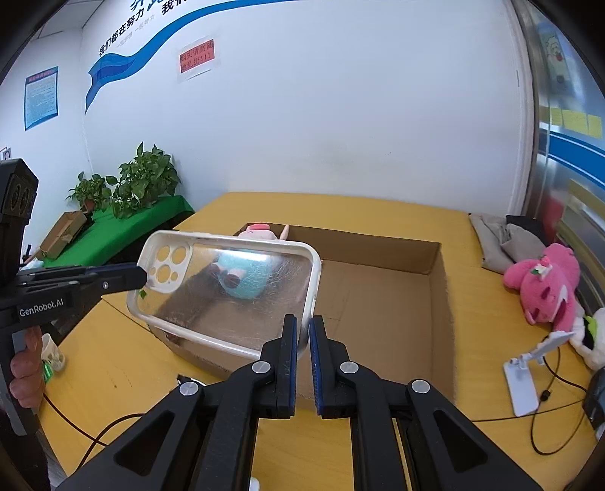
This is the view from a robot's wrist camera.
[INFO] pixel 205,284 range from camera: 16.2 cm
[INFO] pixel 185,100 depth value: 85.4 cm
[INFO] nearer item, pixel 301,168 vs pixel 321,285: Pixel 321,285
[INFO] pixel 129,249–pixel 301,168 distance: 94.4 cm
